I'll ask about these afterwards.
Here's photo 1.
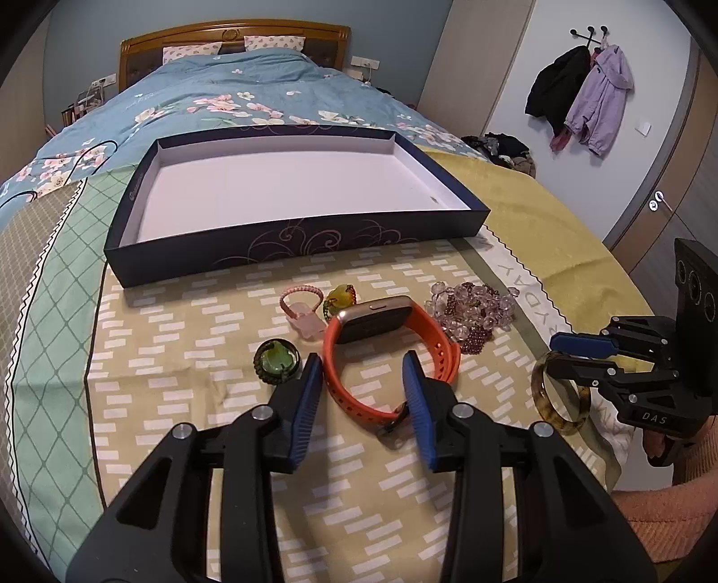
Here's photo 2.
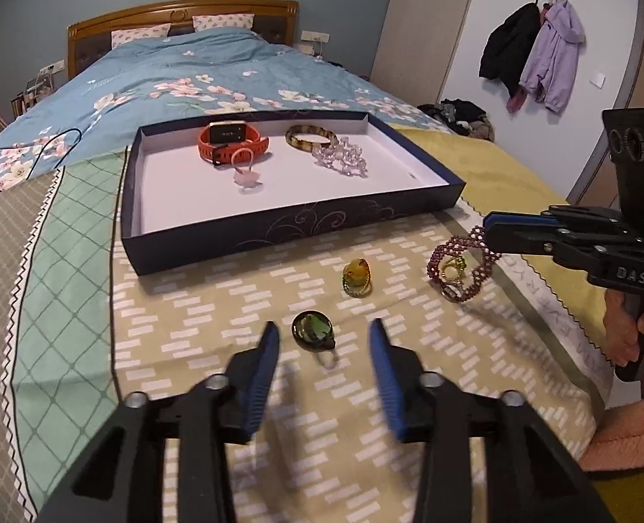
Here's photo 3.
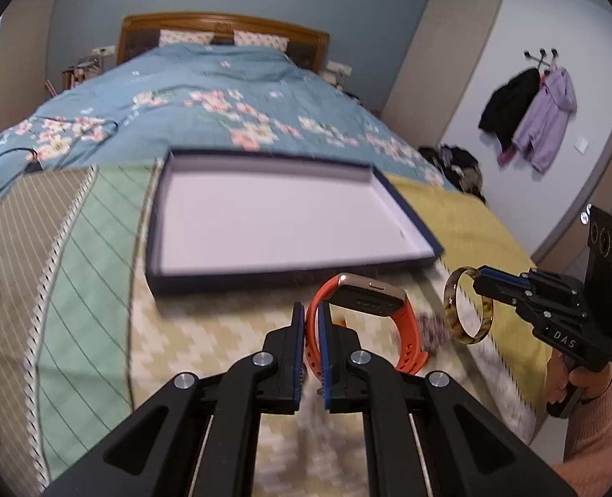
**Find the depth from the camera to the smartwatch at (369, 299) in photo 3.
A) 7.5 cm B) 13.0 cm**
B)

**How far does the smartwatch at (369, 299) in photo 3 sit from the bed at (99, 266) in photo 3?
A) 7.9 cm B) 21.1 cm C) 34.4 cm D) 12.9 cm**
B)

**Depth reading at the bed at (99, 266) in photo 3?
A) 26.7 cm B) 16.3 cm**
B)

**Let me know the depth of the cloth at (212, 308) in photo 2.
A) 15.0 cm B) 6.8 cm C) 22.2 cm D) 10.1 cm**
A)

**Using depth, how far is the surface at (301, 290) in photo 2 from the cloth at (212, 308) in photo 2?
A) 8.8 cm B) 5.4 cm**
B)

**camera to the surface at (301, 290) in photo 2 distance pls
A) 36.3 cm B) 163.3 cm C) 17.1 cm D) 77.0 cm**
C)

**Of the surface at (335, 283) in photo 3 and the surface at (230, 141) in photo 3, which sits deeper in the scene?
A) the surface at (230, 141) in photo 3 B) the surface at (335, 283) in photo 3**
A)

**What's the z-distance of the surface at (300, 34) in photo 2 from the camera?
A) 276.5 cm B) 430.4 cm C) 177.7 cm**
C)

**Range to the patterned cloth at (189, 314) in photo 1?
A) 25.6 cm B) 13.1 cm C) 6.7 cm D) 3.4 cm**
B)

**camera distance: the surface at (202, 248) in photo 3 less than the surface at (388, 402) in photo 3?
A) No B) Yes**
A)

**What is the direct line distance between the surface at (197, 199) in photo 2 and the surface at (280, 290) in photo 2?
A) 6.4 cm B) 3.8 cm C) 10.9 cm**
C)

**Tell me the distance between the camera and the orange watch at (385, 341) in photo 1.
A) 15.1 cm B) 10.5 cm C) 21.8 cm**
A)

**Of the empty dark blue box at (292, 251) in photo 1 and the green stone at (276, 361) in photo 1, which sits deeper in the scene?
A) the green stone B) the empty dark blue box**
B)

